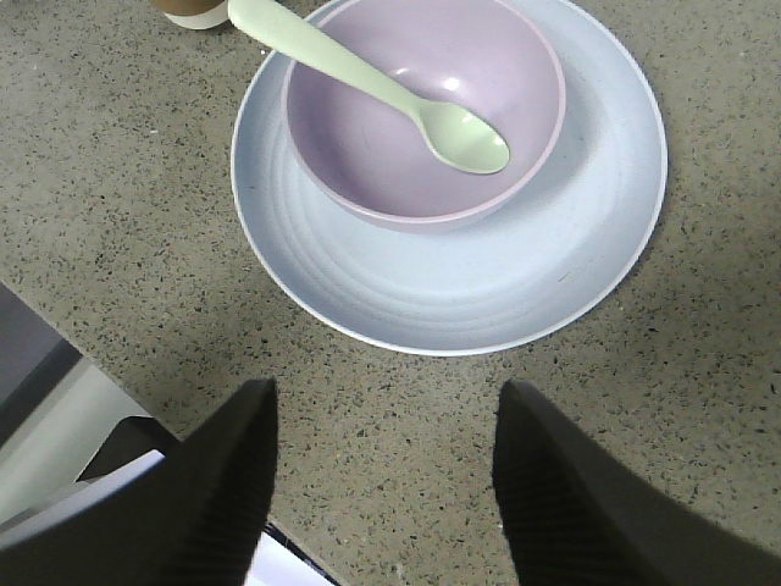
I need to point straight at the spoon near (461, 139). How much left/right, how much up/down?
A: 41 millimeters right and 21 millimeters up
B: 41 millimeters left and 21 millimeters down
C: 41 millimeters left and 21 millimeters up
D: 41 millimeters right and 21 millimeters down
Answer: A
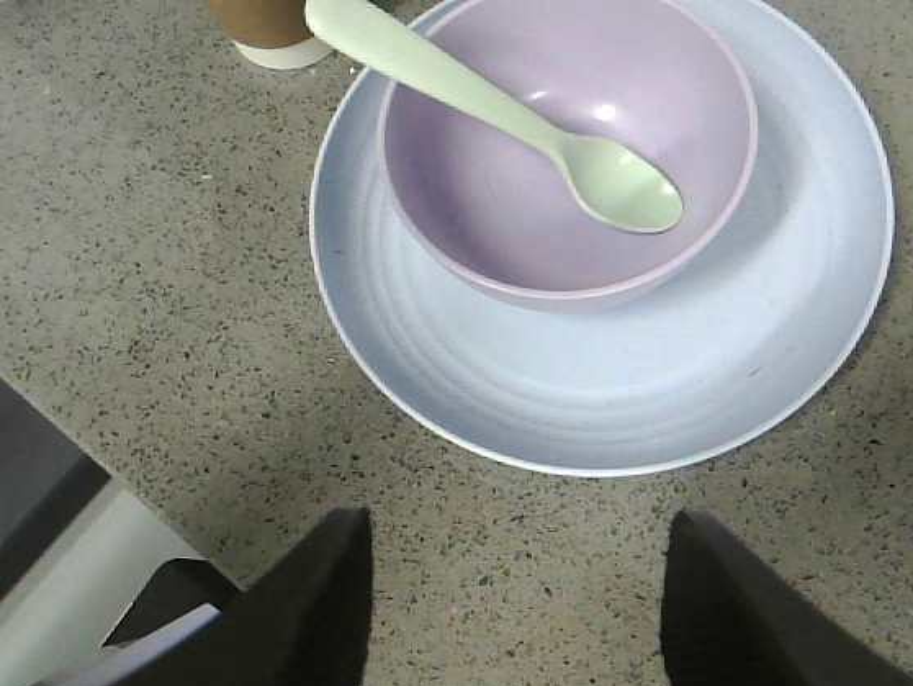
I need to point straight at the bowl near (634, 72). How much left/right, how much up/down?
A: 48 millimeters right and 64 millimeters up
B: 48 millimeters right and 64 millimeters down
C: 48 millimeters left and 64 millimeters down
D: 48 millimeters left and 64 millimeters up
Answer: A
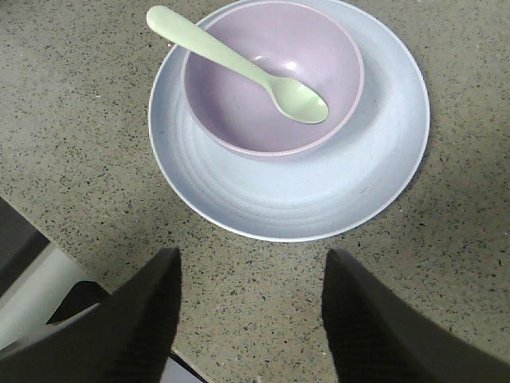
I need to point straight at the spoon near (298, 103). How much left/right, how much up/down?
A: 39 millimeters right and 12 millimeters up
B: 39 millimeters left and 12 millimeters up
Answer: A
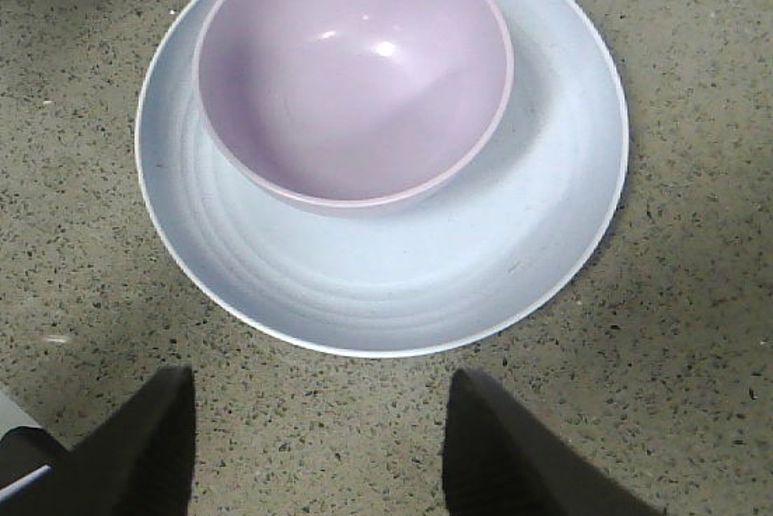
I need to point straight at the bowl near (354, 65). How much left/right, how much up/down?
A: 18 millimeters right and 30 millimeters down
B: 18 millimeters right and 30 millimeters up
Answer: B
